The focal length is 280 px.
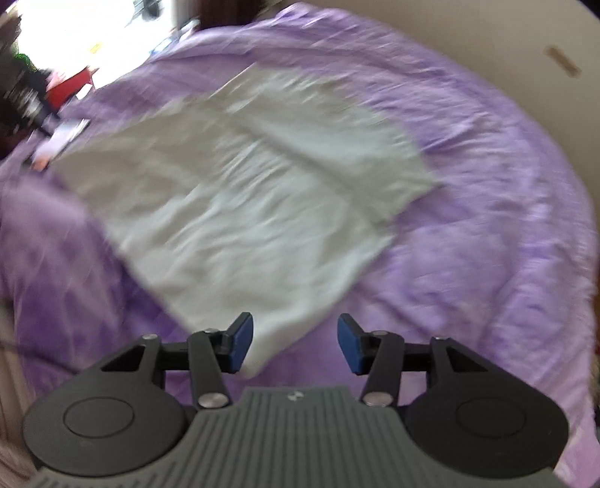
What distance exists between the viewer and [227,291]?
0.903 ft

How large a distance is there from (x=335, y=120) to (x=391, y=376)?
595 mm

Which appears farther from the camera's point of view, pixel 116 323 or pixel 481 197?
pixel 481 197

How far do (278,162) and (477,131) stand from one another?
0.618 meters

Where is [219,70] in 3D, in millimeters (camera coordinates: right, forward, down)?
(-197, 601, -471)

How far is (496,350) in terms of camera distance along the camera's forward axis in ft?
1.157

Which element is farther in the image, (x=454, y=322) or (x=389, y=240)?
(x=389, y=240)

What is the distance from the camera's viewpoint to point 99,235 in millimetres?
250

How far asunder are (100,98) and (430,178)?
2.508 ft

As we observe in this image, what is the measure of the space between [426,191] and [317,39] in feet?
2.142

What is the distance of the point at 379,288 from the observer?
0.373m

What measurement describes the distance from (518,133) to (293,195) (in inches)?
35.47

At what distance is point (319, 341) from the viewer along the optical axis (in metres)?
0.265

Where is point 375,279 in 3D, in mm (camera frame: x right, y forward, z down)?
(112, 383, 38)

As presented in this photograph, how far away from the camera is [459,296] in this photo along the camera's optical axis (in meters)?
0.380

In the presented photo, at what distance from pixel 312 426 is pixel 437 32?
2.082m

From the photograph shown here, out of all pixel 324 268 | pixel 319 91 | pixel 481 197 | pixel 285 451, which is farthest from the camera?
pixel 319 91

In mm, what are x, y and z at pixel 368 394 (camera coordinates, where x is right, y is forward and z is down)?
(17, 59, 33)

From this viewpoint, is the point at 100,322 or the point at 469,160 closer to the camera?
the point at 100,322

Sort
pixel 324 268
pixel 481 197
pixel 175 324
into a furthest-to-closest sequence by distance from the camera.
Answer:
pixel 481 197 → pixel 324 268 → pixel 175 324

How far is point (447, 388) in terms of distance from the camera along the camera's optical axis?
56 millimetres

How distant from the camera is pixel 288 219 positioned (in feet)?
1.344

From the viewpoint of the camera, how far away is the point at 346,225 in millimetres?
428
